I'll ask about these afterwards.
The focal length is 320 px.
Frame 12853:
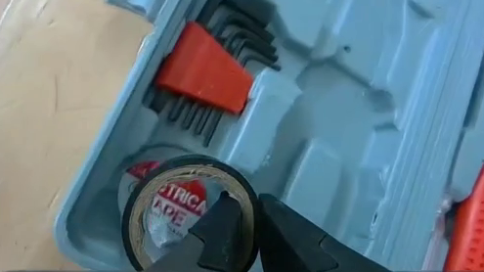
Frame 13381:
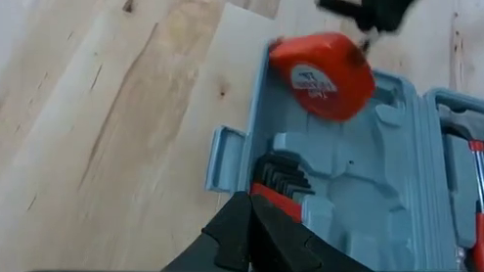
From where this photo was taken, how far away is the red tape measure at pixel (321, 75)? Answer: 8.3 inches from the camera.
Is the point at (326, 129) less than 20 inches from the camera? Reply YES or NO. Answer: YES
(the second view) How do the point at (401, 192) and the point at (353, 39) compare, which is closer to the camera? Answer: The point at (401, 192) is closer.
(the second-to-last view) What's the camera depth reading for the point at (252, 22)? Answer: The camera is 5.4 inches from the point at (252, 22).
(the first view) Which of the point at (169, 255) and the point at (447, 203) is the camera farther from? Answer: The point at (447, 203).
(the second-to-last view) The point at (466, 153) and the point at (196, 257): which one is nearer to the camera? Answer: Going with the point at (196, 257).
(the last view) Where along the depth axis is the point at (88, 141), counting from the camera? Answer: It's 7.6 inches away.
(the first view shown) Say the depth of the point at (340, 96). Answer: The depth is 6.1 inches.
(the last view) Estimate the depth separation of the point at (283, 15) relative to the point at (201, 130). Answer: 2.6 inches.
